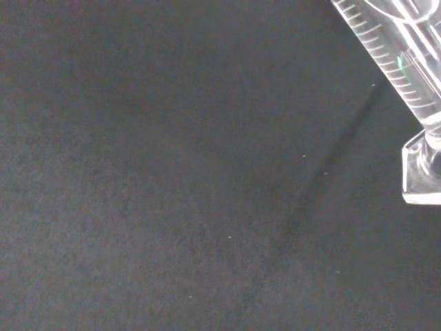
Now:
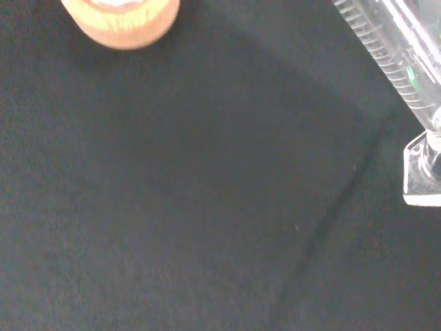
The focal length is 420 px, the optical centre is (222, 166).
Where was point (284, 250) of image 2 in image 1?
[286, 175]
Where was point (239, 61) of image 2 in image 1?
out of view
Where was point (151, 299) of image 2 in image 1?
[137, 230]
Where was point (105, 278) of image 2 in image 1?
[82, 208]
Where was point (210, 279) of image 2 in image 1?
[202, 208]
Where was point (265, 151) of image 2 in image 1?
[264, 60]
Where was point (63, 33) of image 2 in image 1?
out of view
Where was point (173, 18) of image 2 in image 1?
out of view
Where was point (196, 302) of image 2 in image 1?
[186, 233]
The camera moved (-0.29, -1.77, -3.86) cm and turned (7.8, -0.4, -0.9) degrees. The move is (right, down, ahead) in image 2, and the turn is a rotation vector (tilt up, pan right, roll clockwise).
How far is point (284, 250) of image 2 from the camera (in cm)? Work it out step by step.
Match in image 1: (286, 175)
Lens distortion: small
Without the rotation = (286, 175) rotated by (-7.8, 0.4, 0.9) degrees = (289, 234)
Disparity in y = 234 − 250 = -16 px
Pixels from centre = 234 − 166 = 68 px
Depth = (focal length × move down − pixels from centre × move ahead) / disparity = (420 × (-1.77) − 68 × (-3.86)) / (-16) = (-743.4 − (-262.48)) / (-16) = -480.92 / (-16) = 30.1 cm
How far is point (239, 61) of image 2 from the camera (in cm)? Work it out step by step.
Match in image 1: out of view, so can't triangulate
Depth by eye ≈ 30.4 cm
